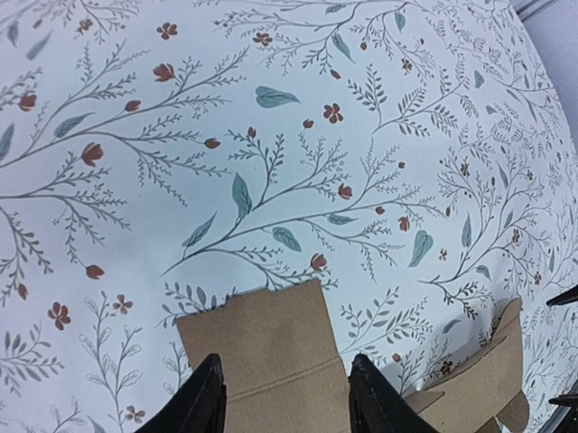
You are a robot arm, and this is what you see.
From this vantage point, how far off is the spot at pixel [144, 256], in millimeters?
171 mm
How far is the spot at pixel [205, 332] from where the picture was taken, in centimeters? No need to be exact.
17 cm
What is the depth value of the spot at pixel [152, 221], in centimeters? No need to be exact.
17 cm
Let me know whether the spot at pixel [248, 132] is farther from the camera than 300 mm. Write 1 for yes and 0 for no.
0
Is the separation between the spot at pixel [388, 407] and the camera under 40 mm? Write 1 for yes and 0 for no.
0
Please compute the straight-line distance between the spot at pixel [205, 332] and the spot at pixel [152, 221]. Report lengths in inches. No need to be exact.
3 in
